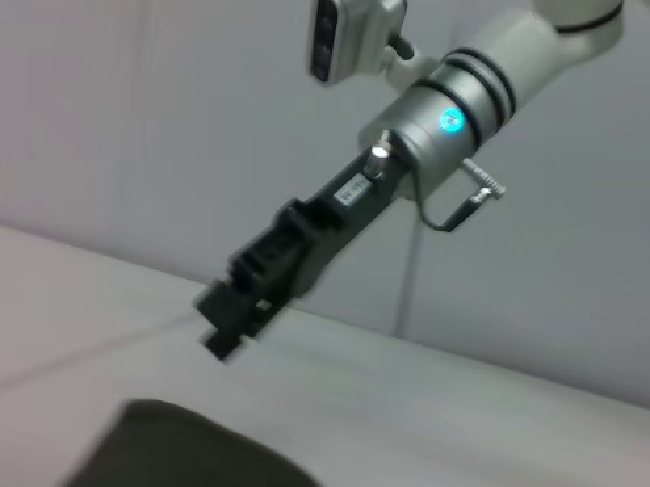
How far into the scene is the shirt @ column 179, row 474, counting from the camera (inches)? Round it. 19
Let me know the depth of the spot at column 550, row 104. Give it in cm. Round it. 75
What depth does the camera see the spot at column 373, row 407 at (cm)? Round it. 64
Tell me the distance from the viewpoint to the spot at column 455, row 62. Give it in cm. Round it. 50
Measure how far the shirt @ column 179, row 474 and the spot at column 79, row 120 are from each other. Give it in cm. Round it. 56
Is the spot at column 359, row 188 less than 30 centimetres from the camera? No
